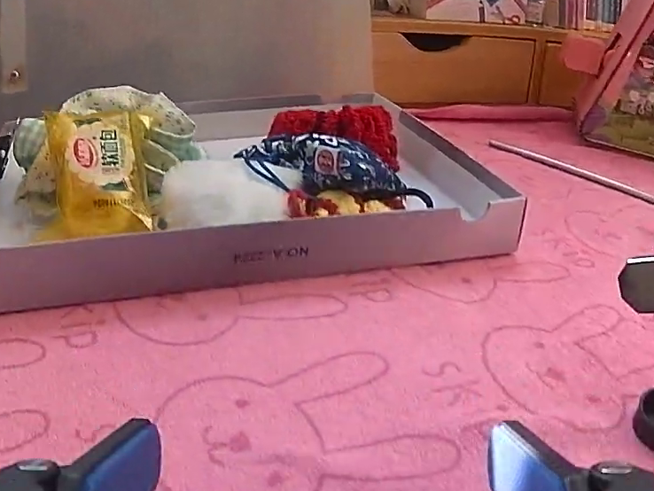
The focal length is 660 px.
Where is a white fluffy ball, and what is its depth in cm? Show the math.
Position in the image: (221, 195)
Edges: (162, 197), (277, 187)
Span in the image = √((277 − 162)² + (197 − 187)²) = 115 px
True span ≈ 6.0 cm
Depth = focal length × true span ÷ span in the image = 660 × 6.0 ÷ 115 = 34.4 cm
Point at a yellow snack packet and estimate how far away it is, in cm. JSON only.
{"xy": [93, 173], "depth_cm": 31.5}
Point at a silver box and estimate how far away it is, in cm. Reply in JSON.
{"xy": [239, 257], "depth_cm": 31.7}
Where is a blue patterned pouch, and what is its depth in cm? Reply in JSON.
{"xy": [328, 164], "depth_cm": 36.0}
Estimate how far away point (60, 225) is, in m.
0.311
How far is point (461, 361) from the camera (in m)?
0.282
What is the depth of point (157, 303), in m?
0.309
